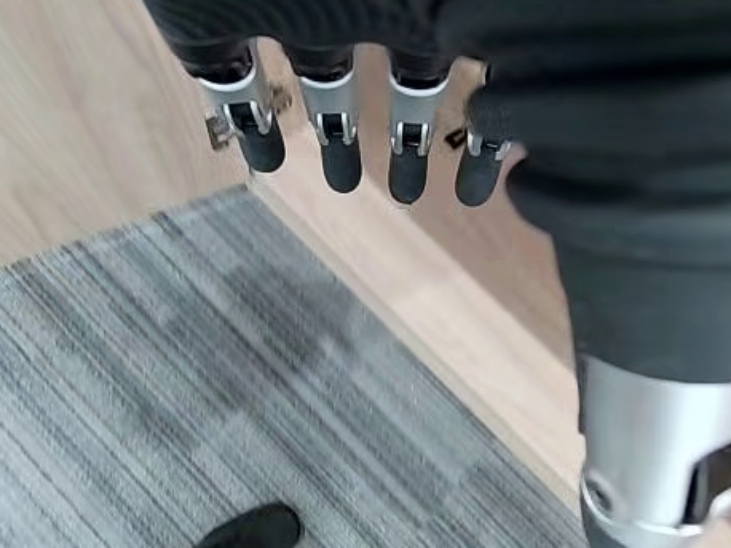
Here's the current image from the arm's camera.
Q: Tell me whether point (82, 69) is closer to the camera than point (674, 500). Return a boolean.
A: false
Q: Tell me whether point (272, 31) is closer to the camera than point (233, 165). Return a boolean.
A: true
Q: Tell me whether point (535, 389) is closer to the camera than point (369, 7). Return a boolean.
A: false
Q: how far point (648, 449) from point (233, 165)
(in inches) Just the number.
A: 24
